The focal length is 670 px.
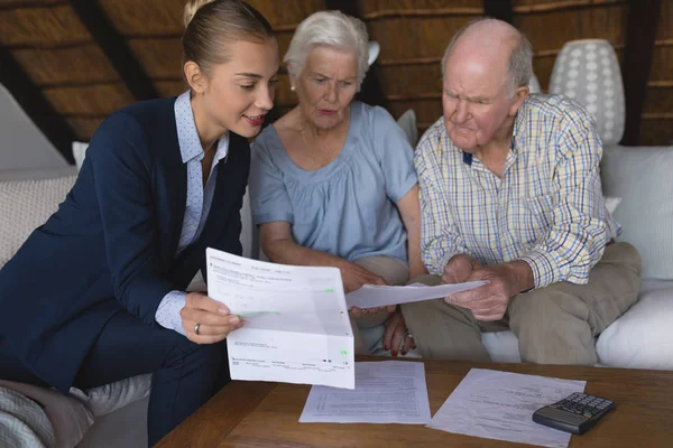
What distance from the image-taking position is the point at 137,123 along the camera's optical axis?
1443 mm

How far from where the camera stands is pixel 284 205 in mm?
2143

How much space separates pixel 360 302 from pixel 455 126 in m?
0.67

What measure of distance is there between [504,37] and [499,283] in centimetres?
67

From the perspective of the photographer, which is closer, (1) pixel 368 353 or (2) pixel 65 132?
(1) pixel 368 353

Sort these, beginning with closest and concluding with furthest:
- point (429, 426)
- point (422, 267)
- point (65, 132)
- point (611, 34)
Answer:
point (429, 426), point (422, 267), point (611, 34), point (65, 132)

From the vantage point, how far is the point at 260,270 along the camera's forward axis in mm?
1118

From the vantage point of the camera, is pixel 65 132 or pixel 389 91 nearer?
pixel 389 91

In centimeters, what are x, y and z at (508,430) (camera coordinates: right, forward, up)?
(30, 115, -35)

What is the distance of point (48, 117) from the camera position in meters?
4.90

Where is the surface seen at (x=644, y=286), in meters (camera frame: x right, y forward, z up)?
(0.98, 2.12, -0.20)

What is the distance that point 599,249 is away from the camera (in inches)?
69.9

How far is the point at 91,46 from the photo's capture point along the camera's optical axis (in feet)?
14.1

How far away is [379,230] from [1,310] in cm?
116

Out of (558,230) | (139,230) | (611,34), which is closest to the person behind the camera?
(139,230)

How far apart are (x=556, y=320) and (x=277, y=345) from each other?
0.76 meters

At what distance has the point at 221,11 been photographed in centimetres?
147

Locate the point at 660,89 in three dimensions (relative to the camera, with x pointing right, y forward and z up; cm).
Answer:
(186, 384, 77)

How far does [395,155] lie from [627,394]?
1.11m

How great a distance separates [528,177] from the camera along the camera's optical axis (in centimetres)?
186

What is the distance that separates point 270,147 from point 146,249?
861 mm

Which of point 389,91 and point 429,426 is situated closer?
point 429,426

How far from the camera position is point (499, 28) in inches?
69.7
